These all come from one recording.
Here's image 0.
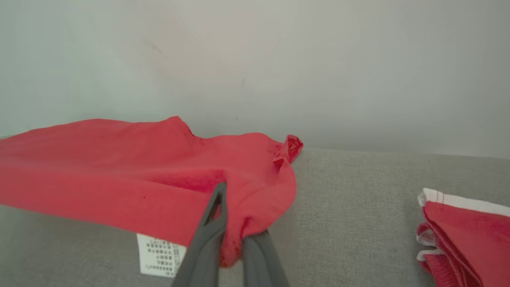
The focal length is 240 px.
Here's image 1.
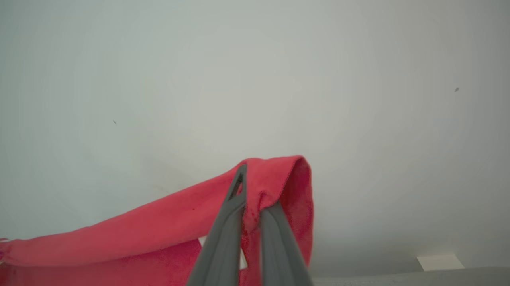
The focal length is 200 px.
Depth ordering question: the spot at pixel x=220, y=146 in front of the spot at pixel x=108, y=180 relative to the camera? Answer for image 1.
yes
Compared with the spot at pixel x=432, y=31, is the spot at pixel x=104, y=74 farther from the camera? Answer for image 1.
yes
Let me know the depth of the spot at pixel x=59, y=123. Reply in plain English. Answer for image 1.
Somewhere near 40.5 cm.
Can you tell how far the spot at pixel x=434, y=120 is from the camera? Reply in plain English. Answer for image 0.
I'd estimate 45.2 cm.
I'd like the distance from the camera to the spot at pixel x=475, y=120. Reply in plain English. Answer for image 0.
About 43.5 cm.
